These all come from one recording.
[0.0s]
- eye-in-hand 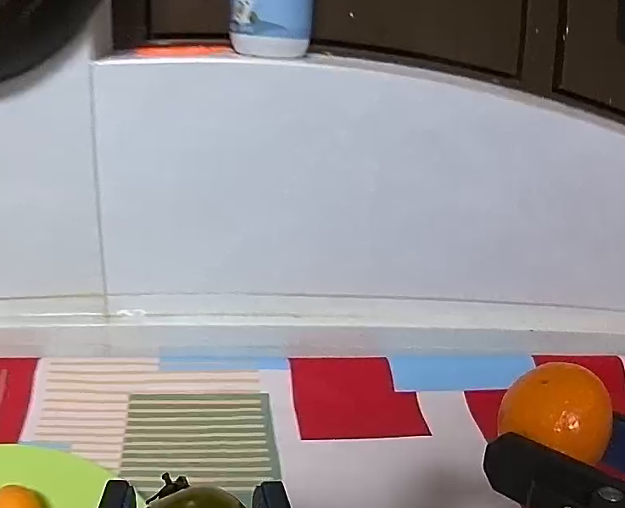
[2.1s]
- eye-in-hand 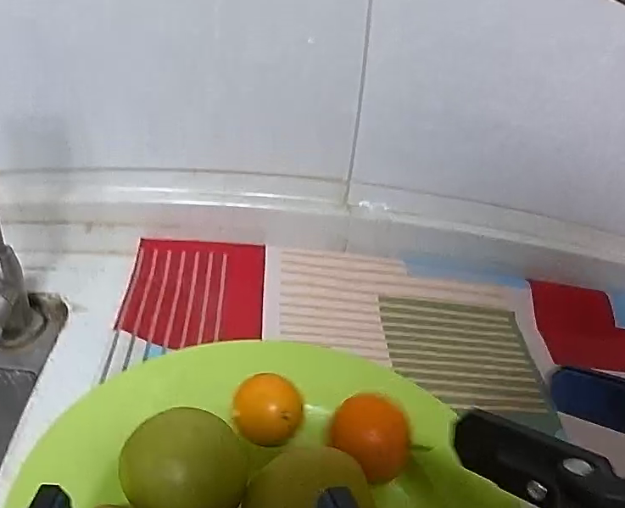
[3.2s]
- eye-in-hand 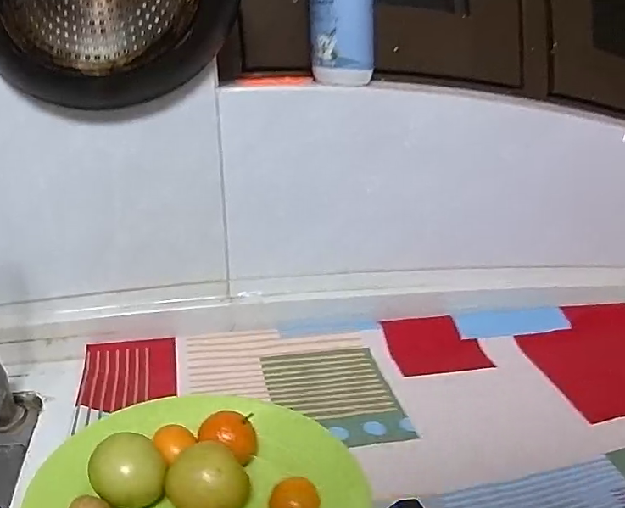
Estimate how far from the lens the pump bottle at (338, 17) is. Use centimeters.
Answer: 46.3 centimetres
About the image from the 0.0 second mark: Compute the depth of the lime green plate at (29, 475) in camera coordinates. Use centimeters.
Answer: 26.6 centimetres
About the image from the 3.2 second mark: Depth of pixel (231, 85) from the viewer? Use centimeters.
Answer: 46.6 centimetres
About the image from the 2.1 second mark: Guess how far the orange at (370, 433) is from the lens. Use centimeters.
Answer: 20.7 centimetres
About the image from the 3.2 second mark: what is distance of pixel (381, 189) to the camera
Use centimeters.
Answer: 52.3 centimetres
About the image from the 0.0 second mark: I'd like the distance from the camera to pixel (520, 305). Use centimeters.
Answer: 48.9 centimetres
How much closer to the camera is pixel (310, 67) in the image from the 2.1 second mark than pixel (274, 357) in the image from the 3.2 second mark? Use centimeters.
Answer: 14.8 centimetres
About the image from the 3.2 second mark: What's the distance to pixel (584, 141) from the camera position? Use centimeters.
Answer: 56.3 centimetres
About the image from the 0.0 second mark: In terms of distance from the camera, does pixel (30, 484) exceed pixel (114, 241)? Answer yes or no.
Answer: no
